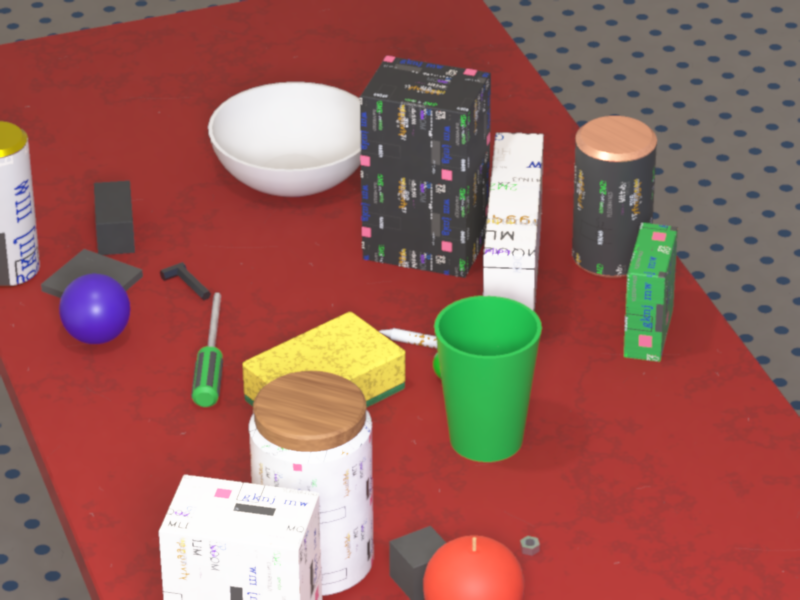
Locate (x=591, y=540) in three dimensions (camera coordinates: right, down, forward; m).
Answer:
(0.141, 0.177, 2.167)

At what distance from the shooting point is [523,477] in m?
2.227

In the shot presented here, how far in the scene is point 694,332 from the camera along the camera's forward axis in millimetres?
2377

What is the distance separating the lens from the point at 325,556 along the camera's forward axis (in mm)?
2090

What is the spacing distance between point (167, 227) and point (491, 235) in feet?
1.046

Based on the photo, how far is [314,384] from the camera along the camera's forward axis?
2080mm

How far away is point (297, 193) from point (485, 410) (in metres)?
0.384

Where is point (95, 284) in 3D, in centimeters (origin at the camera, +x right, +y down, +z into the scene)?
(-24.2, -1.2, 234.0)

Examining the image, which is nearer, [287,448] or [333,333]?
[287,448]

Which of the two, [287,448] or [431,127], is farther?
[431,127]

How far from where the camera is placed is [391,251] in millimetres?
2449

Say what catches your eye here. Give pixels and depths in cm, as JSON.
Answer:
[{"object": "ball", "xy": [94, 309], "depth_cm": 233.2}, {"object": "box", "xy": [650, 292], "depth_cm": 230.8}]

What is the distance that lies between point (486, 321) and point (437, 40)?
1.893 ft

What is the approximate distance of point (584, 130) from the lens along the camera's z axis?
2.399m

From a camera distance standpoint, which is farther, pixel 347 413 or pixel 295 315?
pixel 295 315

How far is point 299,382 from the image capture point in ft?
6.830

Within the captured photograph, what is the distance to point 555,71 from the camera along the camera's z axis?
13.490 ft

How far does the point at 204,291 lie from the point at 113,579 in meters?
0.352
